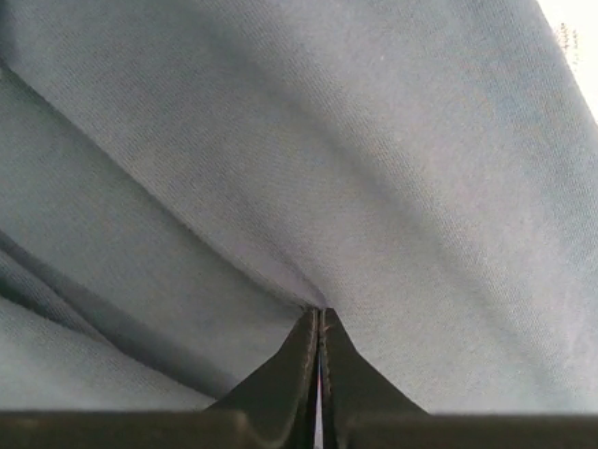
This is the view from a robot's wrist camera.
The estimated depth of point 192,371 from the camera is 15.3 centimetres.
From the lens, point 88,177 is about 12.7 centimetres away.
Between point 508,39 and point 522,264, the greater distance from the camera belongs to point 522,264.
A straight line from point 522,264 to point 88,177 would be 12.3 centimetres long.
